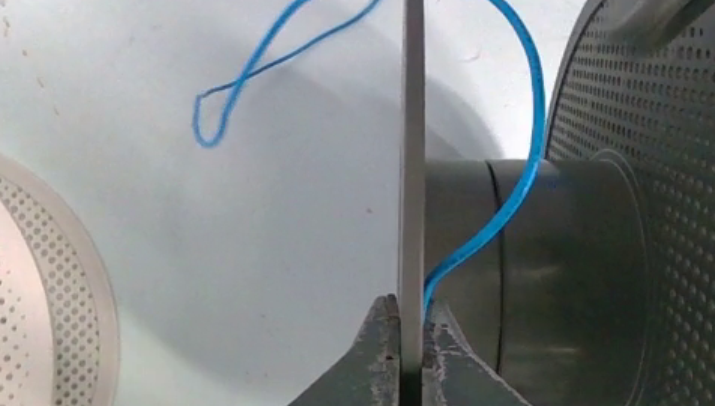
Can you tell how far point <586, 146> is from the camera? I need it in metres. 0.194 m
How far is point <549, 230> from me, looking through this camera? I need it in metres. 0.160 m
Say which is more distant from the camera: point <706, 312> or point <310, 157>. Point <310, 157>
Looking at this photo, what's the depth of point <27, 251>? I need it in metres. 0.236 m
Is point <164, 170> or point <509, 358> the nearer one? Point <509, 358>
